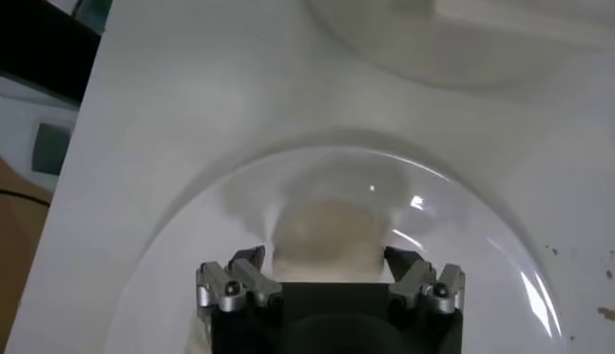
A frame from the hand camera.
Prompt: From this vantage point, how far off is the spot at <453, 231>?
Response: 24.0 cm

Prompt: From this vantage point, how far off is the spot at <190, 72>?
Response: 27.2 cm

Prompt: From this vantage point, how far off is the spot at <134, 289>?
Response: 22.2 cm

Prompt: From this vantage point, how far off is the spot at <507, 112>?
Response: 26.7 cm

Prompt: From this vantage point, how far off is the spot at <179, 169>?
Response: 25.7 cm

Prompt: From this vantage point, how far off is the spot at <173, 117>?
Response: 26.5 cm

